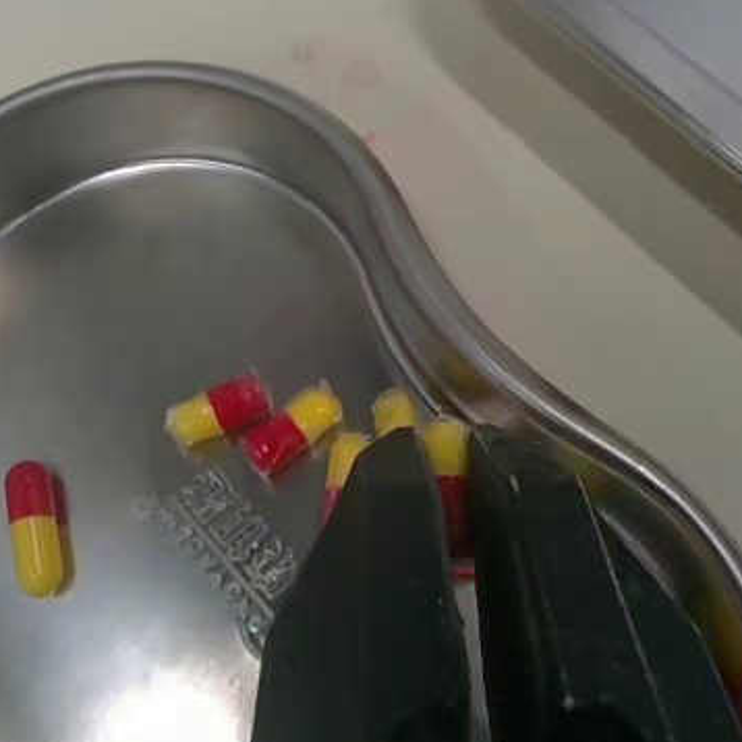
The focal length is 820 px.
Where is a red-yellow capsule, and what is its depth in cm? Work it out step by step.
Position in the image: (32, 500)
Edges: (26, 461), (44, 596)
Apparent span = sqrt((44 - 26)^2 + (596 - 461)^2) = 136 px
Real span ≈ 2.4 cm
Depth = focal length * real span / apparent span = 820 * 2.4 / 136 = 14.5 cm
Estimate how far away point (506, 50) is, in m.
0.179
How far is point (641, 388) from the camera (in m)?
0.148
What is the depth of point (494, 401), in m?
0.129
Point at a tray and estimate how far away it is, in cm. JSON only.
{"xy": [133, 235], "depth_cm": 16.2}
